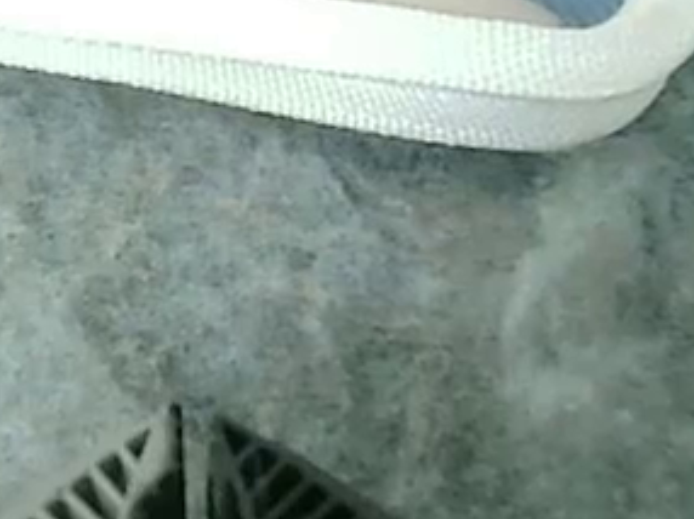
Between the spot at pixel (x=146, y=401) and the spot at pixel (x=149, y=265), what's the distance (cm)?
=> About 2.2 cm, straight-line.
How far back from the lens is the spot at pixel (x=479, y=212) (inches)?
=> Approximately 6.9 in.
